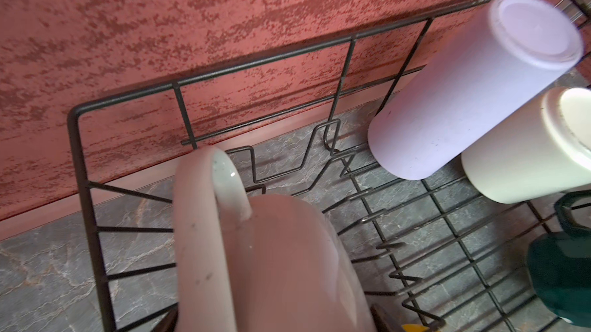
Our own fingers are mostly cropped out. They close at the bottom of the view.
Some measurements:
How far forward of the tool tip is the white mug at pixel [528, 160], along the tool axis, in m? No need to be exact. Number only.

0.12

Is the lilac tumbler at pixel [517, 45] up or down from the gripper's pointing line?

up

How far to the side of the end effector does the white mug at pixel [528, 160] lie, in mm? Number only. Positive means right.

+225

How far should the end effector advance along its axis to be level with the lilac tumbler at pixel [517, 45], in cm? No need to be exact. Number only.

9

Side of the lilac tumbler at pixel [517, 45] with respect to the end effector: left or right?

right

